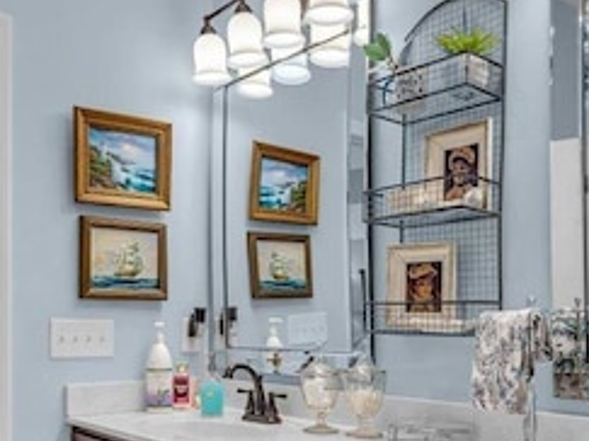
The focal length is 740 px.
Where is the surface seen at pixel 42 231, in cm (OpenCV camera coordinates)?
(-79, 4, 230)

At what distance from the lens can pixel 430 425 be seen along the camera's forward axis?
5.78ft

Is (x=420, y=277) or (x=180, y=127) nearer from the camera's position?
(x=420, y=277)

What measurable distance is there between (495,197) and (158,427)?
43.7 inches

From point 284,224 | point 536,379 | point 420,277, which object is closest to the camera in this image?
point 536,379

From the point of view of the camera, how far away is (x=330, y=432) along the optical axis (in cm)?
199

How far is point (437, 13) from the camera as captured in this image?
205 cm

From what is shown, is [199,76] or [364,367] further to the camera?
[199,76]

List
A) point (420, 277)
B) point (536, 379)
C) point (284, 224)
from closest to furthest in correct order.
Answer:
point (536, 379) < point (420, 277) < point (284, 224)

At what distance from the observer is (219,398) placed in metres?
2.32

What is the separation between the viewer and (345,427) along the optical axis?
2.05m

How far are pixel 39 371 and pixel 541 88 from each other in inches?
64.2

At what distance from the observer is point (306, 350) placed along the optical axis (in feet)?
7.50

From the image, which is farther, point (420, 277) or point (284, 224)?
point (284, 224)

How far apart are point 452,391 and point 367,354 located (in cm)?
29

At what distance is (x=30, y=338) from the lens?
2.23 metres

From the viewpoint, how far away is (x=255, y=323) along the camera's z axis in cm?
247

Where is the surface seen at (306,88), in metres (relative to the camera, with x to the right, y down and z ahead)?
(0.03, -0.41, 2.41)

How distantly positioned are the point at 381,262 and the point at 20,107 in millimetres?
1203

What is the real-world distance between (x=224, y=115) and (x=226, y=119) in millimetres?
24

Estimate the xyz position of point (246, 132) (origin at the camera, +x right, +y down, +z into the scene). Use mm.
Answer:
(-170, -293, 2584)

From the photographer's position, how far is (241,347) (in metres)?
2.51

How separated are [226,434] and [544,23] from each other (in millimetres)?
1351
